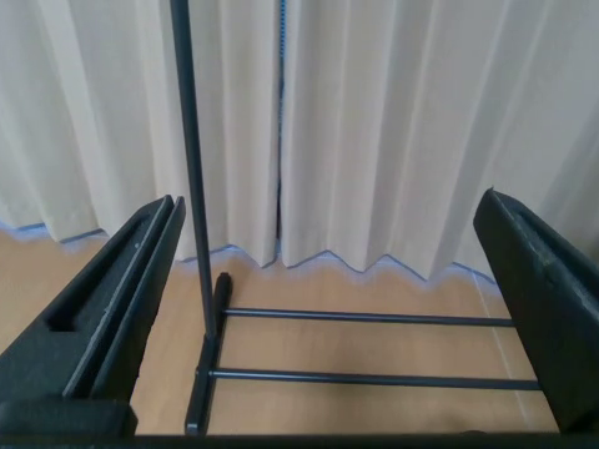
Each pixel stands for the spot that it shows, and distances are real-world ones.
Prompt: How long would a straight line from point column 255, row 145 to point column 137, row 40 be? Use a full sentence.
Response: The direct distance between point column 255, row 145 and point column 137, row 40 works out to 12.2 inches.

Prompt: Work out how far point column 39, row 167 is from the camera's viewpoint. Use a full sentence.
Response: The estimated depth of point column 39, row 167 from the camera is 38.7 inches.

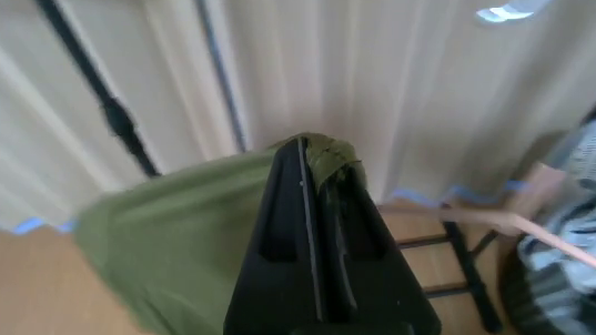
Prompt: How long would a straight line from point column 438, row 13 to point column 440, row 163 be? Use a full sentence.
Response: The direct distance between point column 438, row 13 and point column 440, row 163 works out to 19.4 inches.

Prompt: Work out how far point column 58, row 179 is from the camera's viewpoint. Use a full sentence.
Response: The estimated depth of point column 58, row 179 from the camera is 40.5 inches.

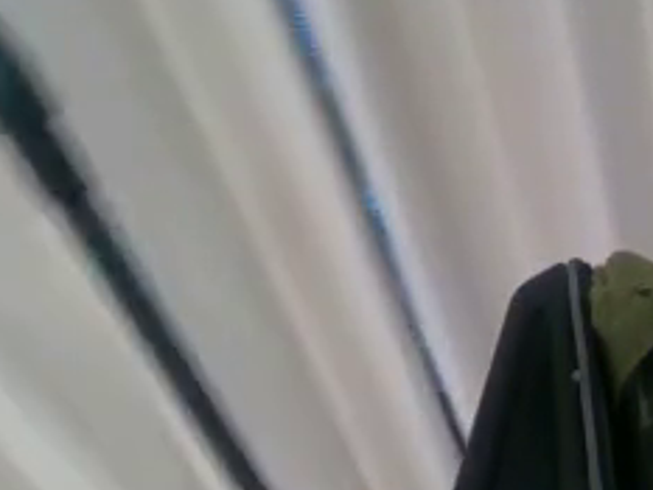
Prompt: How long would a straight line from point column 278, row 368 to point column 175, row 121 be? Use a full sentence.
Response: The direct distance between point column 278, row 368 and point column 175, row 121 works out to 11.3 inches.

Prompt: Work out how far point column 51, row 331 is from the camera's viewpoint. Use a full sentence.
Response: The estimated depth of point column 51, row 331 from the camera is 37.4 inches.

